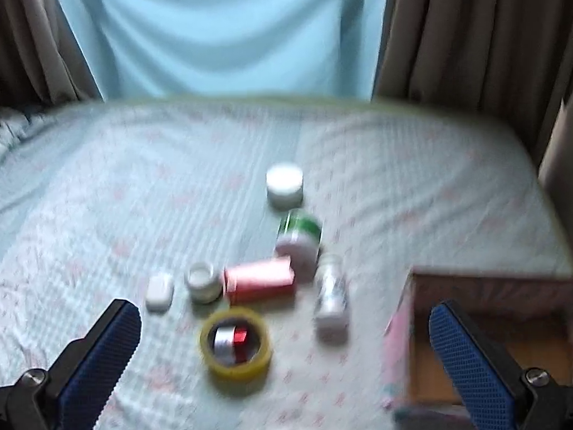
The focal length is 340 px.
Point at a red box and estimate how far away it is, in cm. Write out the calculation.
Location: (259, 279)
Opposite edges: (222, 289), (294, 273)
Apparent span = sqrt((294 - 222)^2 + (289 - 273)^2) = 74 px
True span: about 10.8 cm
Distance from the camera = focal length * true span / apparent span = 340 * 10.8 / 74 = 49.6 cm
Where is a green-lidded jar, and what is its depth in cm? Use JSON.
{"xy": [298, 234], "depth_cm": 51.9}
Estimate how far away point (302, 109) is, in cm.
84.5
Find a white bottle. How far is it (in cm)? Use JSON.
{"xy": [331, 298], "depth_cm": 45.8}
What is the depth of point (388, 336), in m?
0.443
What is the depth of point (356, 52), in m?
1.015
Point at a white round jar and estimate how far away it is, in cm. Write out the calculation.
Location: (283, 184)
Opposite edges: (266, 188), (303, 185)
Apparent span = sqrt((303 - 266)^2 + (188 - 185)^2) = 37 px
True span: about 6.7 cm
Distance from the camera = focal length * true span / apparent span = 340 * 6.7 / 37 = 61.6 cm
